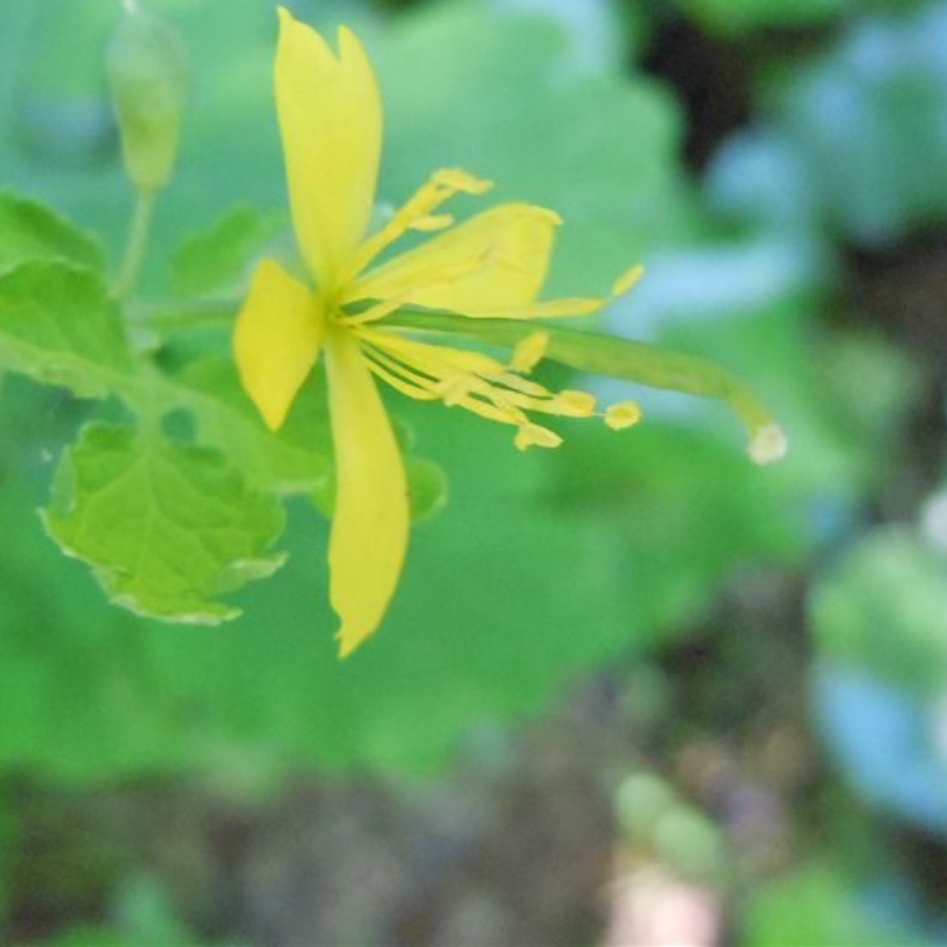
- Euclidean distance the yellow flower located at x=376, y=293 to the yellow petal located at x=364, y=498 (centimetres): 1
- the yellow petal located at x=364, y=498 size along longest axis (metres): 0.01
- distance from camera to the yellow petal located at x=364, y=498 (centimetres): 9
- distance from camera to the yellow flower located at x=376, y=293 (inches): 4
